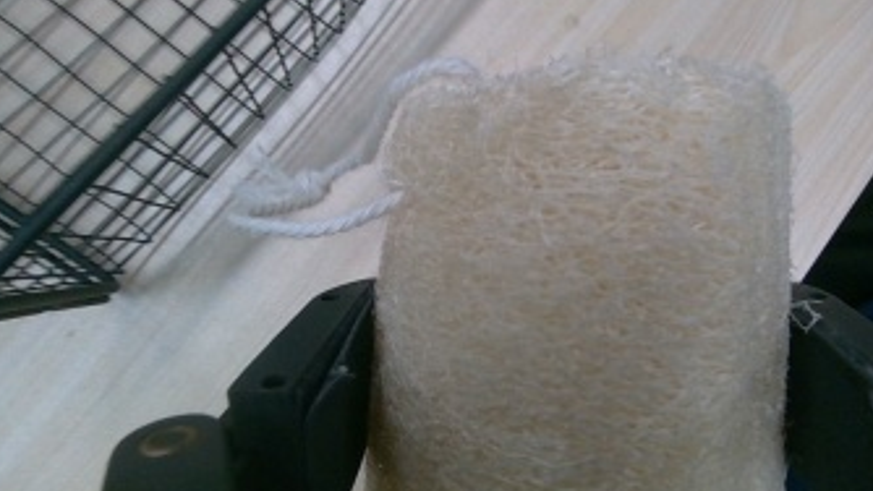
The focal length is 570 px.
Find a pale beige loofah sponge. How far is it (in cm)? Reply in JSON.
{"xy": [581, 346], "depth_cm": 7.0}
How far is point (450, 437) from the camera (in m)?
0.075
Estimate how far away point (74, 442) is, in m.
0.181
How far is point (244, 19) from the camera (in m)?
0.114
